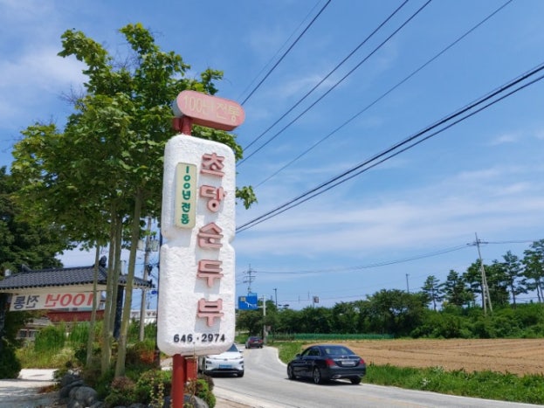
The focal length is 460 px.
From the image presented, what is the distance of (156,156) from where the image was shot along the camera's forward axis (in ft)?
35.6

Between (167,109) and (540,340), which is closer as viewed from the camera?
(167,109)

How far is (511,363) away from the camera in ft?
89.6

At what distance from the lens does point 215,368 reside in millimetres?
19810

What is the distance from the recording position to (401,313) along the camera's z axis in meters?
79.0

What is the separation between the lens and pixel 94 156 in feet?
35.0

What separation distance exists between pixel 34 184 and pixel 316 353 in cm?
1192

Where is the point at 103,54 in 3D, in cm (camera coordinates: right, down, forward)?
(-441, -391, 1179)

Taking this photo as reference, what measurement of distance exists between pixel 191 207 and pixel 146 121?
5514mm

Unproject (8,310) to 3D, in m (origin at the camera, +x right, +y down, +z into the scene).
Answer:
(-11.24, 4.53, 19.05)

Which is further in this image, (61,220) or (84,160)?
(61,220)

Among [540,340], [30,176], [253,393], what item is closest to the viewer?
[30,176]

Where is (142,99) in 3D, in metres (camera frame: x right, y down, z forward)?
(-3.40, -2.75, 11.88)

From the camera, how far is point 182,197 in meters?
5.87

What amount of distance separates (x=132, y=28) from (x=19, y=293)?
12.9 m

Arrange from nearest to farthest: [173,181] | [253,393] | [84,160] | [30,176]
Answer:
[173,181], [84,160], [30,176], [253,393]

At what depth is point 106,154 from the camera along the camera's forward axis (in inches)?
423

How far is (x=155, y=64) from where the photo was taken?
11.7 meters

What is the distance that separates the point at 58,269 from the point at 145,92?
1138cm

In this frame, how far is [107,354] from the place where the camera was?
12.0 m

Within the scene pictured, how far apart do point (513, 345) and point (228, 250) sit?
167ft

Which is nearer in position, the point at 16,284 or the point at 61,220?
the point at 61,220

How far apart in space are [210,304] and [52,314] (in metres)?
48.2
